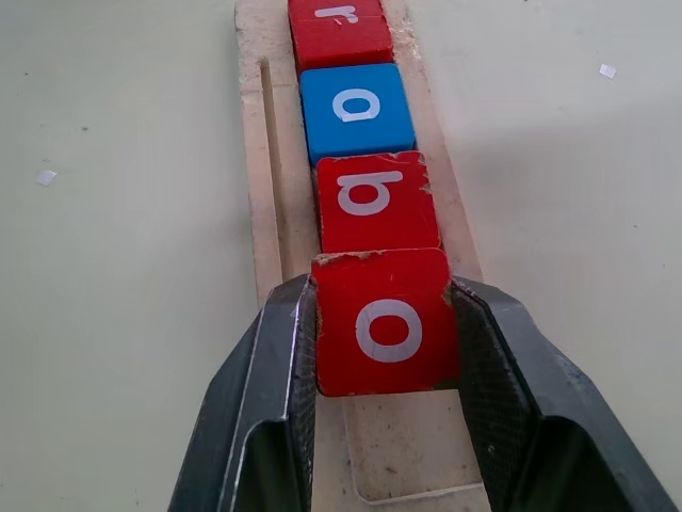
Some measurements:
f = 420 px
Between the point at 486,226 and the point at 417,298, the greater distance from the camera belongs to the point at 486,226.
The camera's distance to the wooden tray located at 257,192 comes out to 0.116m.
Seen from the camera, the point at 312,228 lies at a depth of 0.116m.
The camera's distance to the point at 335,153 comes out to 0.115m.
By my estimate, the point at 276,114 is 0.127m from the camera.
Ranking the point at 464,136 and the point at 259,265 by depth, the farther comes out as the point at 464,136.
